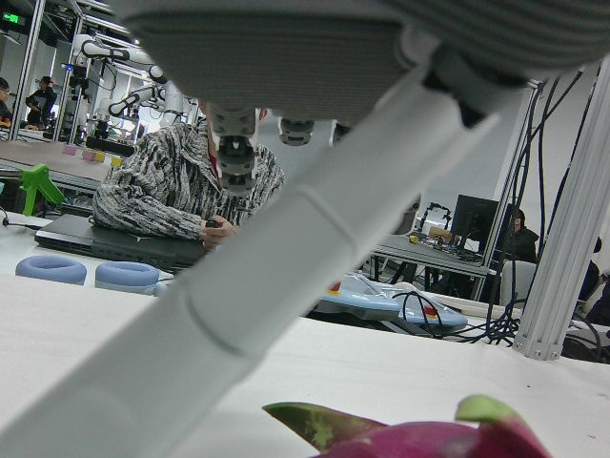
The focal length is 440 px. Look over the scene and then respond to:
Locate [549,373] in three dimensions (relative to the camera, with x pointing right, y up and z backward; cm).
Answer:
(32.5, -19.6, -58.8)

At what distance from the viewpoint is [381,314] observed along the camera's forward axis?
681mm

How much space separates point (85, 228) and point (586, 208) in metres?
0.942

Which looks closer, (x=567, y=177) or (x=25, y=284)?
(x=25, y=284)

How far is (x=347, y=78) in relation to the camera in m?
0.095

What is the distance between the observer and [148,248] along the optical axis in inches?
36.54

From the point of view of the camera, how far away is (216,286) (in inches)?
2.85

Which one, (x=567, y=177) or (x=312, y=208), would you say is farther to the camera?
(x=567, y=177)

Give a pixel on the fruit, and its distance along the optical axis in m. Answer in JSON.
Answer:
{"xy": [429, 442], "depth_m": 0.162}

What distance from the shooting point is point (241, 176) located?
0.207 metres

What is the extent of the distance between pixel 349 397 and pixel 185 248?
732mm

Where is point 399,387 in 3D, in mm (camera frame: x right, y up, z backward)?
(88, -153, -418)

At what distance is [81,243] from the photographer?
0.849 metres

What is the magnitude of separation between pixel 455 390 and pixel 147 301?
0.331 metres

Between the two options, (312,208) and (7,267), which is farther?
(7,267)

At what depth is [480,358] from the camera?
1.884ft

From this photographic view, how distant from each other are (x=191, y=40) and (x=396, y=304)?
65.0cm

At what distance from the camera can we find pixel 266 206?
8.1 centimetres
